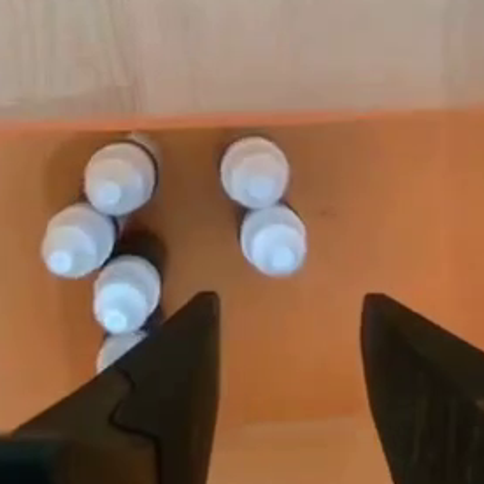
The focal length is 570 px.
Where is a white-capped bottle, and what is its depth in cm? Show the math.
Location: (121, 172)
Edges: (121, 141), (121, 214)
Size in pixels = 214 − 141 = 73 px
True size ≈ 1.9 cm
Distance = focal length × true size / size in pixels = 570 × 1.9 / 73 = 14.8 cm
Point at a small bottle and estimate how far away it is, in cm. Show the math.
Location: (253, 162)
Edges: (255, 137), (255, 207)
Size in pixels = 207 − 137 = 70 px
True size ≈ 1.9 cm
Distance = focal length × true size / size in pixels = 570 × 1.9 / 70 = 15.5 cm
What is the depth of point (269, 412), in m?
0.205
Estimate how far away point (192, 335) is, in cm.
8.7
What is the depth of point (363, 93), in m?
0.175
